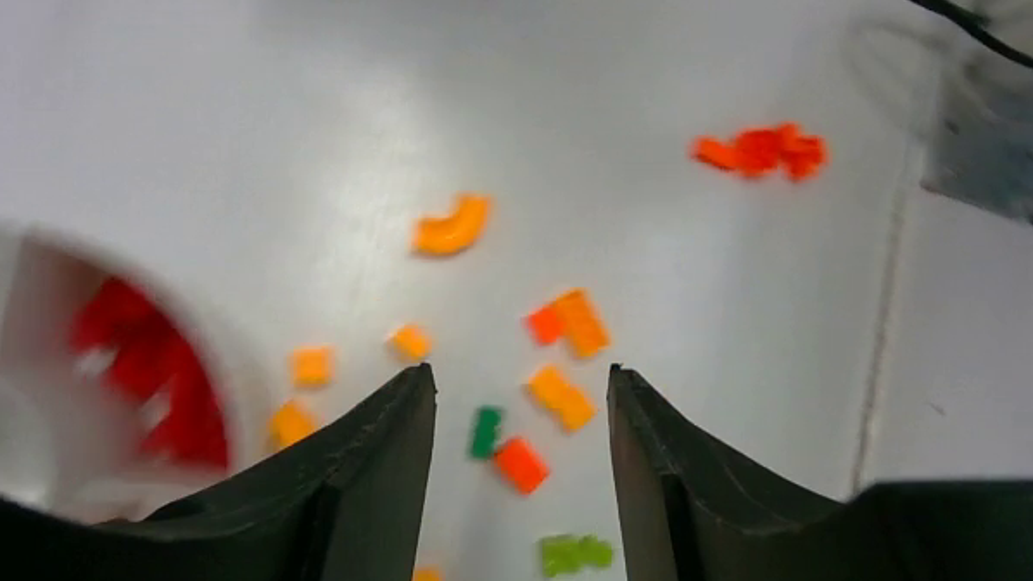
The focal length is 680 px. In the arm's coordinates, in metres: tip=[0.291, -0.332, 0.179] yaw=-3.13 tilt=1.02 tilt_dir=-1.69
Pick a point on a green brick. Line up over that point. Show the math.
Green brick: pixel (486, 422)
Going straight down, the gripper lands at: (457, 391)
Error right in the picture ≈ 0.013 m
Error up in the picture ≈ -0.014 m
Picture right, in the arm's axes = (cos(yaw), sin(yaw)) = (cos(-3.13), sin(-3.13)) = (-1.000, -0.012)
Picture up, in the arm's axes = (-sin(yaw), cos(yaw)) = (0.012, -1.000)
Move = error right × picture right + error up × picture up = 0.013 × (-1.000, -0.012) + (-0.014) × (0.012, -1.000) = (-0.013, 0.014) m
Target = tip + move = (0.291, -0.332) + (-0.013, 0.014) = (0.278, -0.318) m
Length of the move = √((-0.013)² + 0.014²) = 0.019 m
Lined up to begin with (within 0.02 m)? 0.019 < 0.02, so yes
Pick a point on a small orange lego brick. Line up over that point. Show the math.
Small orange lego brick: pixel (517, 460)
Going straight down, the gripper lands at: (457, 391)
Error right in the picture ≈ 0.027 m
Error up in the picture ≈ -0.031 m
Picture right, in the arm's axes = (cos(yaw), sin(yaw)) = (cos(-3.13), sin(-3.13)) = (-1.000, -0.012)
Picture up, in the arm's axes = (-sin(yaw), cos(yaw)) = (0.012, -1.000)
Move = error right × picture right + error up × picture up = 0.027 × (-1.000, -0.012) + (-0.031) × (0.012, -1.000) = (-0.027, 0.031) m
Target = tip + move = (0.291, -0.332) + (-0.027, 0.031) = (0.264, -0.301) m
Length of the move = √((-0.027)² + 0.031²) = 0.041 m
Lined up to begin with (within 0.02 m)? 0.041 ≥ 0.02, so no
